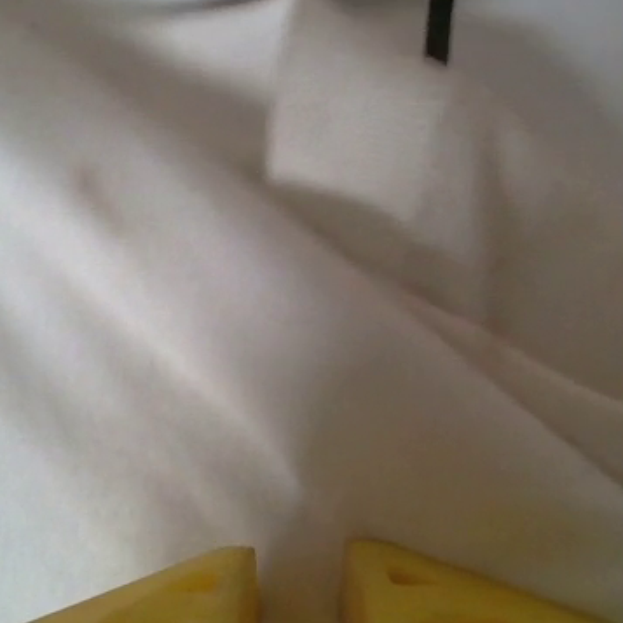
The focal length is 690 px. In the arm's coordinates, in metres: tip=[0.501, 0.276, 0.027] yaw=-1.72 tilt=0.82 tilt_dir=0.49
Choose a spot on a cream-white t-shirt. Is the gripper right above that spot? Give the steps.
Cream-white t-shirt: at (77, 337)
Where the gripper would land: (316, 576)
Gap right in the picture ~ -0.055 m
Gap up in the picture ~ 0.039 m
Picture right, in the arm's axes = (cos(yaw), sin(yaw)) = (cos(-1.72), sin(-1.72)) = (-0.149, -0.989)
Picture up, in the arm's axes = (-sin(yaw), cos(yaw)) = (0.989, -0.149)
Move = gap right * picture right + gap up * picture up = -0.055 * (-0.149, -0.989) + 0.039 * (0.989, -0.149) = (0.047, 0.049) m
Goal = tip + move = (0.501, 0.276) + (0.047, 0.049) = (0.548, 0.325) m
Distance to move = sqrt(0.047**2 + 0.049**2) = 0.068 m
Lined up (within 0.02 m)? 0.068 >= 0.02, so no
